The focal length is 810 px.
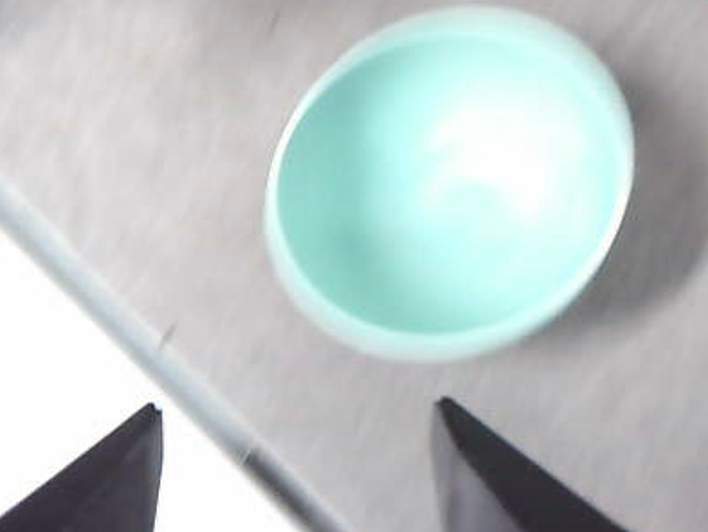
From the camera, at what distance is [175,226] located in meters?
0.365

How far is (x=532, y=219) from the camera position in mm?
311

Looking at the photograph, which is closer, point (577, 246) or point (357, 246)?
point (577, 246)

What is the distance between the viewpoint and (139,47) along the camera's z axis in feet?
1.325

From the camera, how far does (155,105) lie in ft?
1.277

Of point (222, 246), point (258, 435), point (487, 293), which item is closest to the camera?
point (487, 293)

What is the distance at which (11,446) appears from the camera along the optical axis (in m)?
0.363

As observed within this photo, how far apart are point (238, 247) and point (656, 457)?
0.590ft

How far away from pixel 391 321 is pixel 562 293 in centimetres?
6.1

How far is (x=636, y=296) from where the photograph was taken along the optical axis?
290mm

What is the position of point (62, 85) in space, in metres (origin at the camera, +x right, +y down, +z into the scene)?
(-0.153, -0.095, 0.415)

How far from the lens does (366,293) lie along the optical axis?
293 millimetres

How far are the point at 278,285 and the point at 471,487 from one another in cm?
24.3

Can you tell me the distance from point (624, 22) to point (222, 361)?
8.21 inches

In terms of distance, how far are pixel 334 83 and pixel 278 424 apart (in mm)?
134

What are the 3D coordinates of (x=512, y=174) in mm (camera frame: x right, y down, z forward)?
(61, -36, 318)

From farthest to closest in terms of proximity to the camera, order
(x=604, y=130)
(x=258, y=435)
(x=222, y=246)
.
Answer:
(x=222, y=246)
(x=258, y=435)
(x=604, y=130)

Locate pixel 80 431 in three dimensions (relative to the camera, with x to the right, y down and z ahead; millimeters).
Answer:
(-120, 73, 353)

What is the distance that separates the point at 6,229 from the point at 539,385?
27.5 centimetres

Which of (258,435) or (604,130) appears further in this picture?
(258,435)

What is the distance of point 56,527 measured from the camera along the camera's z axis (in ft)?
0.276

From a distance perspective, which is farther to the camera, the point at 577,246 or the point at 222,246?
the point at 222,246

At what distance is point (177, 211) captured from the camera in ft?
1.204
